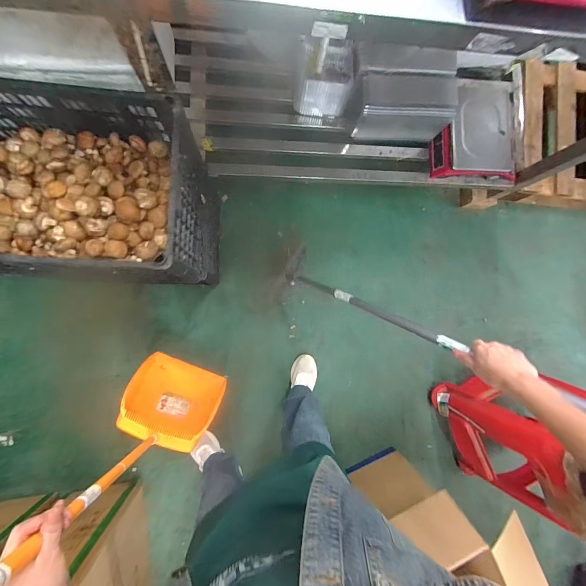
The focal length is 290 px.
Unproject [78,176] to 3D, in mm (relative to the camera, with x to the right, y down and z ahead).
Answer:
(-504, -275, 688)

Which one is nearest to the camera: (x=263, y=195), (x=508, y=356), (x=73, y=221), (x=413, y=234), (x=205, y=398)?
(x=508, y=356)

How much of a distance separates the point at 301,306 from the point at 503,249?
3.426 feet

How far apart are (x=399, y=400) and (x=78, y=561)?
1.17m

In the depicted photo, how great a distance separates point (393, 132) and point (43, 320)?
1.49m

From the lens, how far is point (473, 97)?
1127 millimetres

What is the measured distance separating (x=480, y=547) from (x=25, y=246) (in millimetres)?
1335

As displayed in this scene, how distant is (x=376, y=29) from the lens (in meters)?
0.93

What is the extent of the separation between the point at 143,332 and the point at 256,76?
1.09 meters

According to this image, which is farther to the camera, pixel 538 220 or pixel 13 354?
pixel 538 220

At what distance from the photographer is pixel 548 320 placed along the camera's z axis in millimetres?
1433

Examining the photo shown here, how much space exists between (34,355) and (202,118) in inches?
43.65

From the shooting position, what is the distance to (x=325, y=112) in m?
1.04

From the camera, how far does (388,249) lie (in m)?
1.31

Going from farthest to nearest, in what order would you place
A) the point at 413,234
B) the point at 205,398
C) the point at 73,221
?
the point at 413,234, the point at 205,398, the point at 73,221

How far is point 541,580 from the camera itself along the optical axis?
751mm

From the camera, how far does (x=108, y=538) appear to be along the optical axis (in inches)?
34.97

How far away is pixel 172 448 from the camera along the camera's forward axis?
91.9 cm

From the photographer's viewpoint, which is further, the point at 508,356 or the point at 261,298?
the point at 261,298

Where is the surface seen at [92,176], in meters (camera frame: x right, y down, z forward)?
(-0.477, -0.278, 0.698)

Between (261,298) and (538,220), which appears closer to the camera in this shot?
(261,298)

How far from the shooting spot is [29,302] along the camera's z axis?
3.648 ft

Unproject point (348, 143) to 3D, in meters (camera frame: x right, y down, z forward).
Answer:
(0.204, -0.557, 1.087)
